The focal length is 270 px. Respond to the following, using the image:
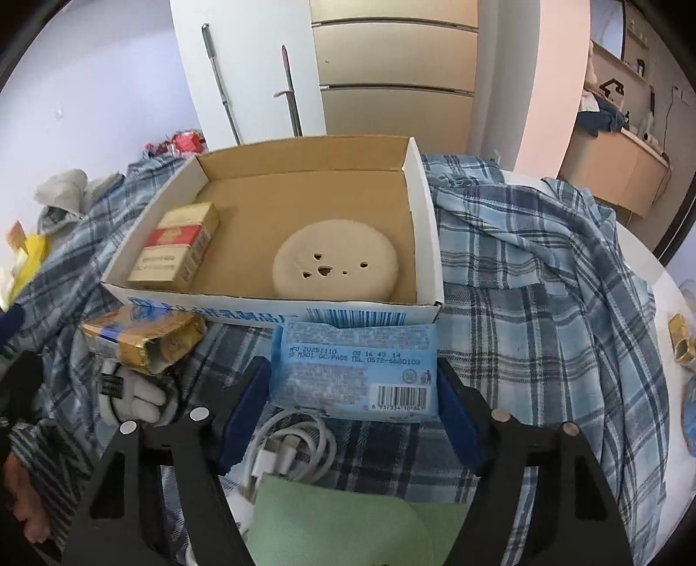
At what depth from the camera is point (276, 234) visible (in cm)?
20.4

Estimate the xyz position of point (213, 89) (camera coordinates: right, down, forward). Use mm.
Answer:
(-760, -1150, 1058)

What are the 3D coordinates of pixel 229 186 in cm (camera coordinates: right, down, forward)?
(-12.8, -11.3, 25.5)

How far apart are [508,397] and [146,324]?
216 mm

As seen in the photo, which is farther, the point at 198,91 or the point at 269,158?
the point at 198,91

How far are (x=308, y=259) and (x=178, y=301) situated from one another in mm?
87

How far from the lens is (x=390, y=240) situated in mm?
192

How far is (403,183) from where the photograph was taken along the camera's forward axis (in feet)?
0.761

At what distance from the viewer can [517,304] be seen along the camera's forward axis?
154 millimetres

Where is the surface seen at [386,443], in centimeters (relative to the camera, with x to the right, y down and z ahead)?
(1.9, 7.5, 11.6)

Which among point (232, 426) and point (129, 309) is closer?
point (232, 426)

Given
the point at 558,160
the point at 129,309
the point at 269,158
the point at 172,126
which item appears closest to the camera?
the point at 129,309

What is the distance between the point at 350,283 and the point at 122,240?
9.74 inches

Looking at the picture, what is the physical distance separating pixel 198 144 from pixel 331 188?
2.927m

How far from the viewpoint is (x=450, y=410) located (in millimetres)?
85

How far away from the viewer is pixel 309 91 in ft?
3.534

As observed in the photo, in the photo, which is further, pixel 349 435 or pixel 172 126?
pixel 172 126

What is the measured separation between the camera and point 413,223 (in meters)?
0.199

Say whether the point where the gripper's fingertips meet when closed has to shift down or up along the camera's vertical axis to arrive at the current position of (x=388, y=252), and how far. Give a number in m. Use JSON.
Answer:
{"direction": "up", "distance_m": 0.060}

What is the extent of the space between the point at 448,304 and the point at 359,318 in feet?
0.225

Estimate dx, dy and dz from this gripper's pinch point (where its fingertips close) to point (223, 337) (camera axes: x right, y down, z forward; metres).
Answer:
(-0.080, -0.007, 0.028)

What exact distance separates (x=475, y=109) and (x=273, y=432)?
5.050ft

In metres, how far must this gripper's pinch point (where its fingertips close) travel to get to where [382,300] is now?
0.044

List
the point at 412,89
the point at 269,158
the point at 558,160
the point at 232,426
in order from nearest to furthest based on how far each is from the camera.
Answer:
1. the point at 232,426
2. the point at 269,158
3. the point at 412,89
4. the point at 558,160

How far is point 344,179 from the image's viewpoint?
0.242 meters

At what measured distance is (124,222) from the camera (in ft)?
0.720

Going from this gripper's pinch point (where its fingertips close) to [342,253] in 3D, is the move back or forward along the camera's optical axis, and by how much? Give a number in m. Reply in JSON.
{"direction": "forward", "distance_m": 0.039}
